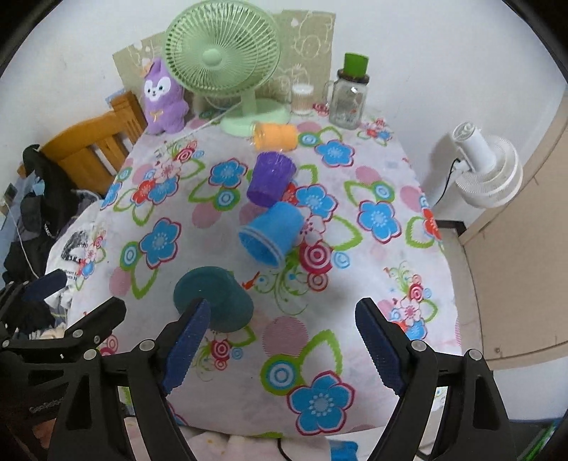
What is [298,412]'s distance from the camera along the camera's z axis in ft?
0.705

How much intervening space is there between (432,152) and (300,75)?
1.884 ft

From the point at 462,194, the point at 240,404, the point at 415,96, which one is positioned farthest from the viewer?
the point at 462,194

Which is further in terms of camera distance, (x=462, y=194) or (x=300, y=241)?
(x=462, y=194)

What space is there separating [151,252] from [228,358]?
0.216m

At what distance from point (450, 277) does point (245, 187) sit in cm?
39.7

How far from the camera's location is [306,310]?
28.0cm

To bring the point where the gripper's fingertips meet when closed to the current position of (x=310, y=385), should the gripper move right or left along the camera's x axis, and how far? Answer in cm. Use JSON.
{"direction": "right", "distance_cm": 3.4}

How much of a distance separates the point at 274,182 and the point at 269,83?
1.247 ft

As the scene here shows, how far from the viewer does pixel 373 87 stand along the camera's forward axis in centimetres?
46.7

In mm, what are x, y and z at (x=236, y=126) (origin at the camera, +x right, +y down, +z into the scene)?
(-106, -269, 449)

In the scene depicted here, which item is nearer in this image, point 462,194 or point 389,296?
point 389,296

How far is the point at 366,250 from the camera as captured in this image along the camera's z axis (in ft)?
1.039

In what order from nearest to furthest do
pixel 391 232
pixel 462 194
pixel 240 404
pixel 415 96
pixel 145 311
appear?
pixel 240 404 < pixel 145 311 < pixel 391 232 < pixel 415 96 < pixel 462 194

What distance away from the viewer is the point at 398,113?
20.95 inches

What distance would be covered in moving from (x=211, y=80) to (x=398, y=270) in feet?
1.481

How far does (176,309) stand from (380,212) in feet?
1.191

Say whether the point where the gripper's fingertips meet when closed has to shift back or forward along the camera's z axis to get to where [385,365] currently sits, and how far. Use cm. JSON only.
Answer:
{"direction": "back", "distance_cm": 5.6}

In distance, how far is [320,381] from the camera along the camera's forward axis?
23.5 cm

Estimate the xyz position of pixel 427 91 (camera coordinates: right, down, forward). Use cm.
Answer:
(44.4, -46.2, 43.6)

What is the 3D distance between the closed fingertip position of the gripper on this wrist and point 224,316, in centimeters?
9.5

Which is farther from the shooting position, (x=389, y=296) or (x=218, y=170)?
(x=218, y=170)

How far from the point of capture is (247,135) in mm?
452

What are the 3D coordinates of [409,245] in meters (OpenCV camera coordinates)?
(0.210, 0.005, 0.319)

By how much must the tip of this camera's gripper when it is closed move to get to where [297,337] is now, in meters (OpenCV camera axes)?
(0.019, 0.087, 0.134)

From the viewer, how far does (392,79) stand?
43.3cm

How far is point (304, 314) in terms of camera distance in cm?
27.7
